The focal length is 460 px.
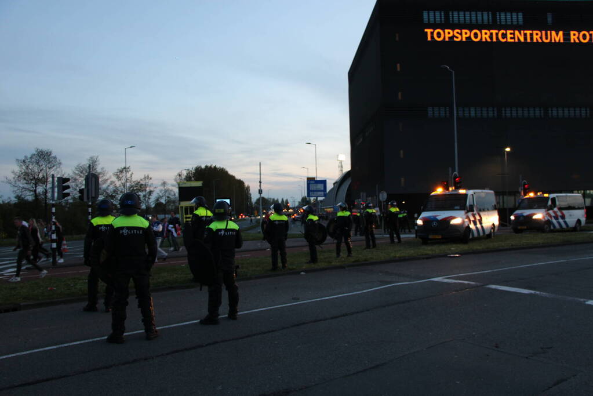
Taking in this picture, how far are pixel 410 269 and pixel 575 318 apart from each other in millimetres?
5487

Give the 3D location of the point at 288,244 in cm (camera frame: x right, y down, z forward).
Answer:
(-36, 225, 2225)

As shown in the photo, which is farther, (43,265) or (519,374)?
(43,265)

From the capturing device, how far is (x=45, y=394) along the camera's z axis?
414cm

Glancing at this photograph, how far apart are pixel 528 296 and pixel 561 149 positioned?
176ft

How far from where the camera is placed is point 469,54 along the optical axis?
52938mm

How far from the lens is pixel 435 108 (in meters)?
52.6

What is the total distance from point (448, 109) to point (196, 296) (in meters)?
49.2

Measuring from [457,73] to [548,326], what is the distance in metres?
51.5

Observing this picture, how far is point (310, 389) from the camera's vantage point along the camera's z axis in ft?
13.4

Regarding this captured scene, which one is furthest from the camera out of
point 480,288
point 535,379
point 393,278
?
point 393,278

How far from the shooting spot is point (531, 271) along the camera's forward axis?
35.4 ft

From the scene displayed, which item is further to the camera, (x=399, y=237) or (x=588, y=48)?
(x=588, y=48)

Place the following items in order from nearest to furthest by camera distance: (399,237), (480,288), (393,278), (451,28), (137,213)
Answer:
(137,213) → (480,288) → (393,278) → (399,237) → (451,28)

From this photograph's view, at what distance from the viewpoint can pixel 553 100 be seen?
54.1 m

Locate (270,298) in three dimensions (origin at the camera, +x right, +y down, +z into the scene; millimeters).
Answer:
(-464, 1837, 8445)

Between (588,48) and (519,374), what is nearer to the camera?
(519,374)

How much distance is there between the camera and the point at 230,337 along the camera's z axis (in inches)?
233

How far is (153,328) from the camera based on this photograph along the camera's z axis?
591cm

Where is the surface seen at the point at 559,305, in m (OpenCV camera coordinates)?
(4.12, 1.68, 7.26)

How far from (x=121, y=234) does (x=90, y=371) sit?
1.71m

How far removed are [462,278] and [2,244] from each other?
3214 cm

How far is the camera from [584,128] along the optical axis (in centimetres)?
5444
